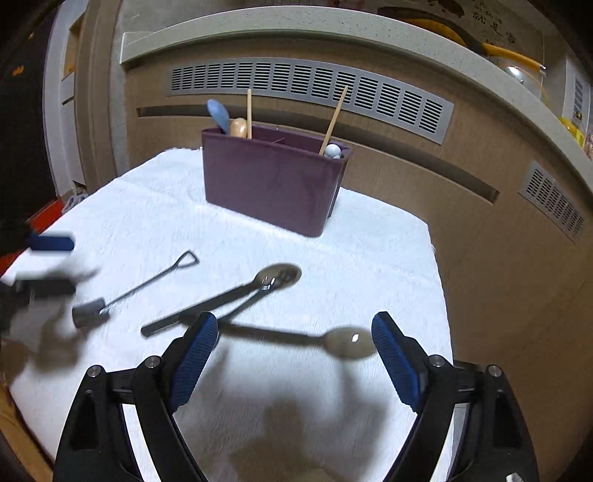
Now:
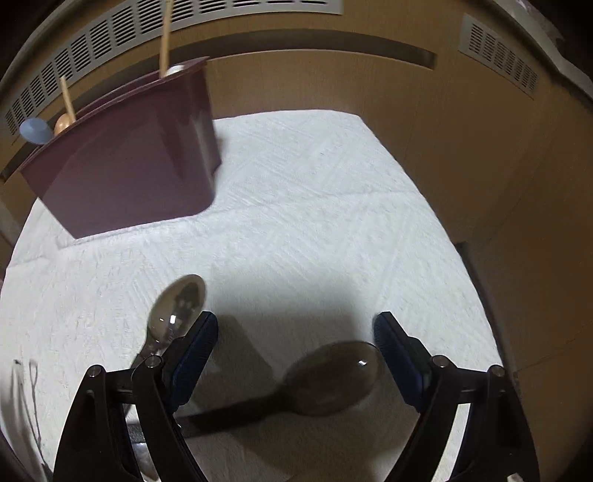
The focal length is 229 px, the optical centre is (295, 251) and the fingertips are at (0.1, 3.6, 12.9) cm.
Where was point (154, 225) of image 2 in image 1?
[278, 228]
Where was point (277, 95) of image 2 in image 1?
[378, 188]
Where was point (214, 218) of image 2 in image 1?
[318, 244]
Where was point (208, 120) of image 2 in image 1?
[337, 189]
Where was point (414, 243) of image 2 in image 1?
[422, 308]
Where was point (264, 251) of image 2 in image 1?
[340, 274]
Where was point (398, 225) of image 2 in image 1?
[418, 295]
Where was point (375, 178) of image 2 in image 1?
[417, 266]
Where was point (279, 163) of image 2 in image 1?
[364, 234]
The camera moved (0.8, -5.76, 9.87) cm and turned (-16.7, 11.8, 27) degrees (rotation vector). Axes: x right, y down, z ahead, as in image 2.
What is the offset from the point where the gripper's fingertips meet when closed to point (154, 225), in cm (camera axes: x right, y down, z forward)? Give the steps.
Match in image 1: (278, 228)
Lens distortion: too large to triangulate
Depth ~ 15.8 cm
Right of the camera ~ -11.3 cm
Down from the camera ~ -2.1 cm
From the fingertips = (right, down, depth) - fingertips = (-11.3, -2.1, 15.8) - (0.1, 3.6, 12.9) = (-11.4, -5.7, 2.9) cm
Is that point where the fingertips would close? no
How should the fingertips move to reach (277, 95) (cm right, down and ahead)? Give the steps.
Match in image 1: (378, 188)
Lens distortion: too large to triangulate
Depth ~ 24.3 cm
Right of the camera ~ -2.4 cm
Down from the camera ~ -20.0 cm
From the fingertips = (right, down, depth) - fingertips = (-2.4, -20.0, 24.3) - (0.1, 3.6, 12.9) = (-2.5, -23.6, 11.4) cm
Is that point where the fingertips would close? no
